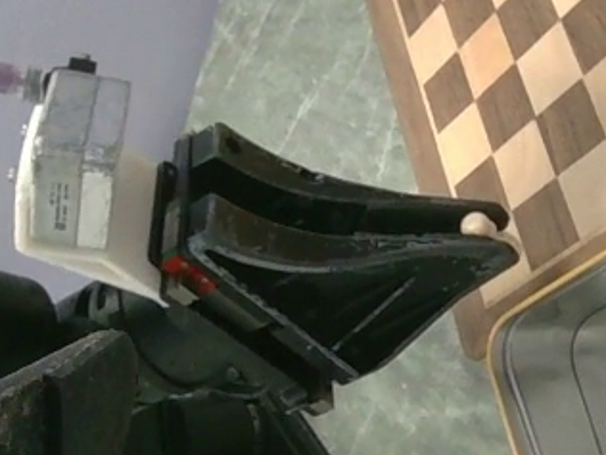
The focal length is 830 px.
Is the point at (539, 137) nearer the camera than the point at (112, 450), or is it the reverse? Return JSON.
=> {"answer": "point at (112, 450)"}
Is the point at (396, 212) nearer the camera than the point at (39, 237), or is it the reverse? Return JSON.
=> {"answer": "point at (39, 237)"}
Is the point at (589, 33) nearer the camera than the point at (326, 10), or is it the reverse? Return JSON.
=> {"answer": "point at (589, 33)"}
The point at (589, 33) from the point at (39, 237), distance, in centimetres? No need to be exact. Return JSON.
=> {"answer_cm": 23}
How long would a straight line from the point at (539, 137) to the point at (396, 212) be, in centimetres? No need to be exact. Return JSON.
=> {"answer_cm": 8}
